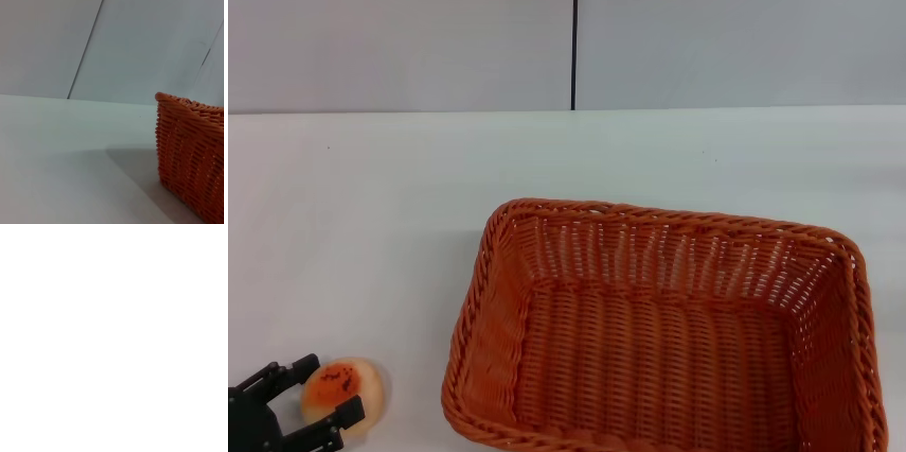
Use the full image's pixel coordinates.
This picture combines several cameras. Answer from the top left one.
Q1. Is the orange basket near [206, 160] at less than 20 centimeters from the camera? (Y/N)
A1. N.

Q2. Estimate the distance from the camera to the spot at [16, 47]. Give it in centimeters.
A2. 45.3 centimeters.

Q3. Determine whether the spot at [209, 146] is positioned at a distance of less than 50 centimeters from the camera. (Y/N)
A3. Y.

